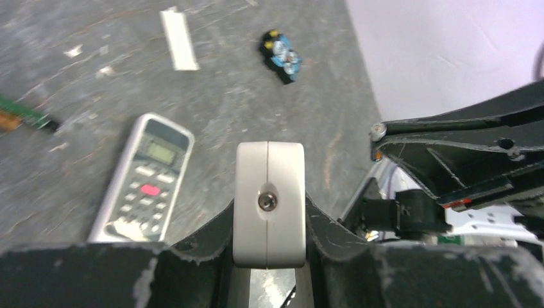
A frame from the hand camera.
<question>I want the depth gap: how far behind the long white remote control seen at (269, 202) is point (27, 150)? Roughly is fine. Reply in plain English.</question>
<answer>Point (27, 150) is more remote from the camera than the long white remote control seen at (269, 202) by 12 cm.</answer>
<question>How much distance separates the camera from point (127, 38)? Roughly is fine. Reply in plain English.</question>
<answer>The camera sees point (127, 38) at a depth of 25 cm.</answer>
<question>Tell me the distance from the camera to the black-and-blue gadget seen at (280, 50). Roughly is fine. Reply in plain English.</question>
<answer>From where the picture was taken, the black-and-blue gadget seen at (280, 50) is about 39 cm away.</answer>
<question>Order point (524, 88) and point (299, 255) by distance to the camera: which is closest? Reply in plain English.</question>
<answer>Looking at point (524, 88) and point (299, 255), the camera sits closer to point (299, 255).</answer>
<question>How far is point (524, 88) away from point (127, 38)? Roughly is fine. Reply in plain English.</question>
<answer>As the crow flies, point (524, 88) to point (127, 38) is 32 cm.</answer>
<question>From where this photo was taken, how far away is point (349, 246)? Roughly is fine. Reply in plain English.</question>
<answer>The range from the camera to point (349, 246) is 8 cm.</answer>
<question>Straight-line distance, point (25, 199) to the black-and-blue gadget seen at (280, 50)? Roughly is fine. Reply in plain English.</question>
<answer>The direct distance between point (25, 199) and the black-and-blue gadget seen at (280, 50) works out to 32 cm.</answer>
